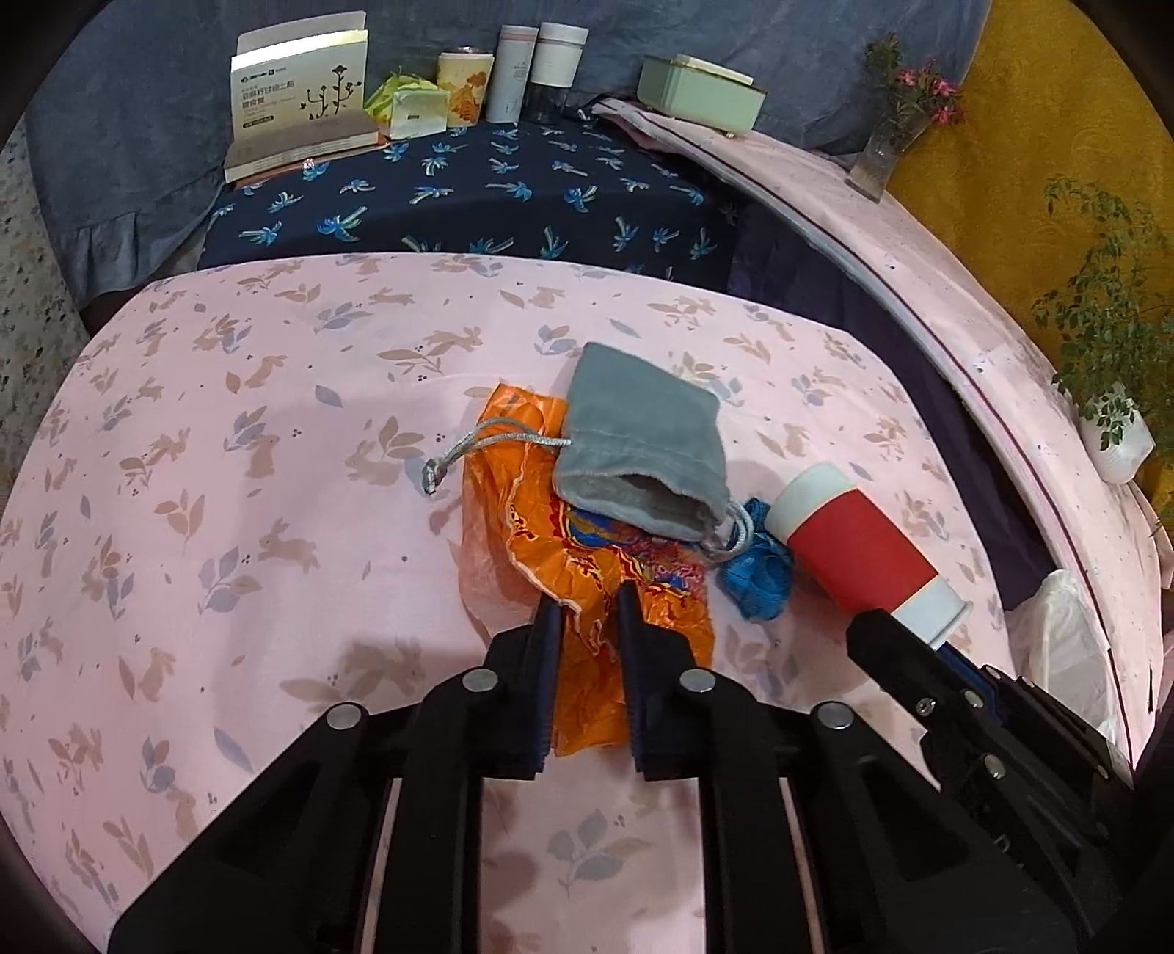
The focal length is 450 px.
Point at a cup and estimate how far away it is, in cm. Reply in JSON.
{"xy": [858, 543], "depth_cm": 13.4}
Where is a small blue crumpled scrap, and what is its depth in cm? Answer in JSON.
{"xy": [759, 577], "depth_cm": 17.1}
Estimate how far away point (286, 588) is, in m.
0.132
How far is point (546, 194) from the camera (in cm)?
42.0
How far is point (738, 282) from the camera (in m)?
0.683
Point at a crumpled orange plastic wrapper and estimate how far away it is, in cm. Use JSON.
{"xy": [587, 551], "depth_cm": 13.2}
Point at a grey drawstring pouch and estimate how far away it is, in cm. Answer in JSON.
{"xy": [638, 439], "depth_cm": 16.5}
